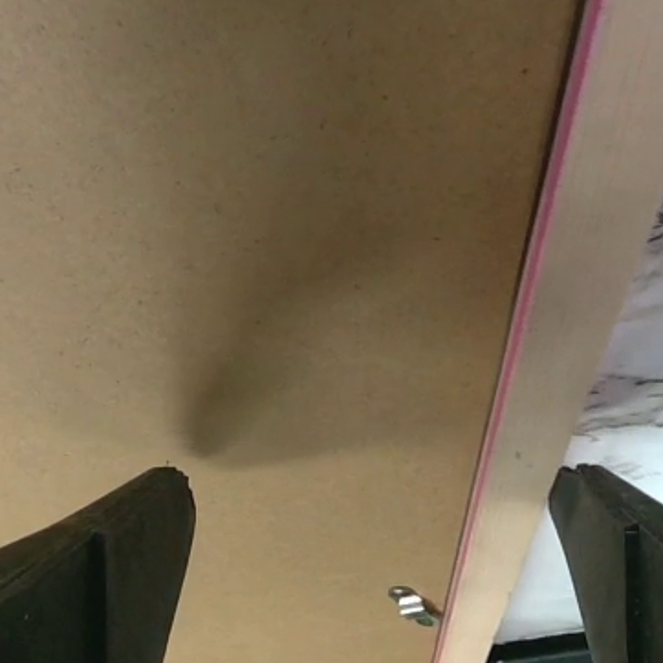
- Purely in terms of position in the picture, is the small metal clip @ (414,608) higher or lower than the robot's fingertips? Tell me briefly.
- The small metal clip @ (414,608) is lower in the picture.
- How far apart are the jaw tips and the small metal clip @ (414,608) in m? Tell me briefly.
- The gap is 0.082m.
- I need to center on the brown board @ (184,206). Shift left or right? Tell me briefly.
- Should be left.
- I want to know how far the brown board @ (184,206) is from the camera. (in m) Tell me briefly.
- Roughly 0.119m.
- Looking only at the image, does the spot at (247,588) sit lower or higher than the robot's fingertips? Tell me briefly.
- The spot at (247,588) is lower in the image.
